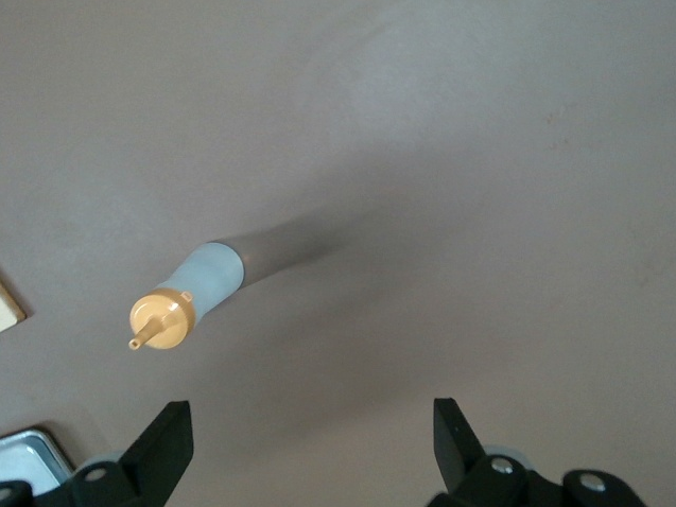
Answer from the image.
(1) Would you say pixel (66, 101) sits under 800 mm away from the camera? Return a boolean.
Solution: True
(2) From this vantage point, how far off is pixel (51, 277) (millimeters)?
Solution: Approximately 543 mm.
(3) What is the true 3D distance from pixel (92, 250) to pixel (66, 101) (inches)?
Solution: It's about 7 in.
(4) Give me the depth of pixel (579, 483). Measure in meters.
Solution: I'd say 0.09 m.
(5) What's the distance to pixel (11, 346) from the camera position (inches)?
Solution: 23 in, roughly.
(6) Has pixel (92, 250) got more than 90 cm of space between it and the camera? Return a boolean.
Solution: False
